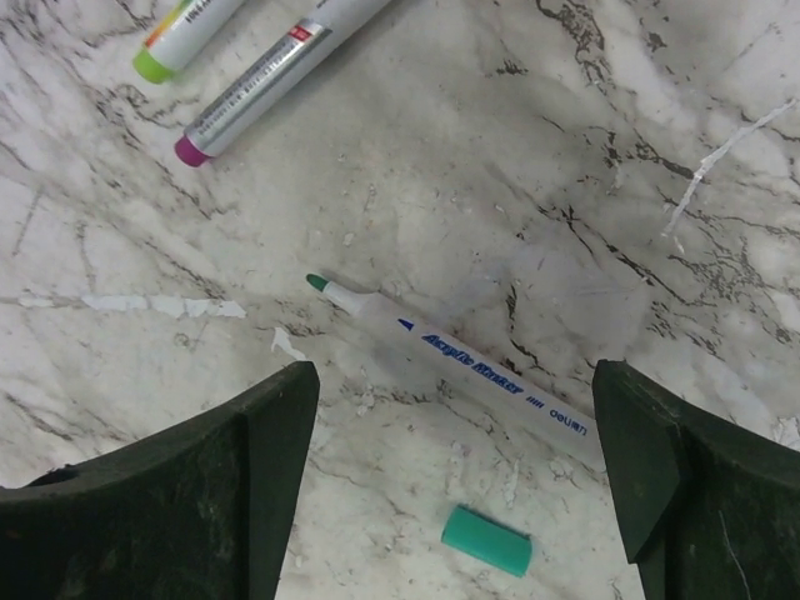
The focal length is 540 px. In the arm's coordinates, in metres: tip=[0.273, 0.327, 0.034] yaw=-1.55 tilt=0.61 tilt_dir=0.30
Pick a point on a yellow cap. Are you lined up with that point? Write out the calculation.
Yellow cap: at (151, 69)
Where the gripper would land, going straight down: (465, 355)
Offset right in the image ≈ -0.086 m
Offset up in the image ≈ 0.080 m
Image right, in the arm's axes = (cos(yaw), sin(yaw)) = (cos(-1.55), sin(-1.55)) = (0.021, -1.000)
Image up, in the arm's axes = (-sin(yaw), cos(yaw)) = (1.000, 0.021)
Move = offset right × image right + offset up × image up = -0.086 × (0.021, -1.000) + 0.080 × (1.000, 0.021) = (0.078, 0.088) m
Target = tip + move = (0.273, 0.327) + (0.078, 0.088) = (0.351, 0.415) m
Distance to move = √(0.078² + 0.088²) = 0.118 m
Lined up (within 0.02 m)? 0.118 ≥ 0.02, so no
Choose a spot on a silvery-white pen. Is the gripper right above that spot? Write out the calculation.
Silvery-white pen: at (313, 38)
Where the gripper would land, going straight down: (465, 355)
Offset right in the image ≈ -0.038 m
Offset up in the image ≈ 0.087 m
Image right, in the arm's axes = (cos(yaw), sin(yaw)) = (cos(-1.55), sin(-1.55)) = (0.021, -1.000)
Image up, in the arm's axes = (-sin(yaw), cos(yaw)) = (1.000, 0.021)
Move = offset right × image right + offset up × image up = -0.038 × (0.021, -1.000) + 0.087 × (1.000, 0.021) = (0.086, 0.040) m
Target = tip + move = (0.273, 0.327) + (0.086, 0.040) = (0.359, 0.367) m
Distance to move = √(0.086² + 0.040²) = 0.095 m
Lined up (within 0.02 m)? 0.095 ≥ 0.02, so no
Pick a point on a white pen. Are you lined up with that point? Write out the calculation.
White pen: at (498, 388)
Where the gripper would land, going straight down: (465, 355)
Offset right in the image ≈ 0.011 m
Offset up in the image ≈ -0.009 m
Image right, in the arm's axes = (cos(yaw), sin(yaw)) = (cos(-1.55), sin(-1.55)) = (0.021, -1.000)
Image up, in the arm's axes = (-sin(yaw), cos(yaw)) = (1.000, 0.021)
Move = offset right × image right + offset up × image up = 0.011 × (0.021, -1.000) + (-0.009) × (1.000, 0.021) = (-0.009, -0.011) m
Target = tip + move = (0.273, 0.327) + (-0.009, -0.011) = (0.264, 0.316) m
Distance to move = √((-0.009)² + (-0.011)²) = 0.014 m
Lined up (within 0.02 m)? 0.014 < 0.02, so yes
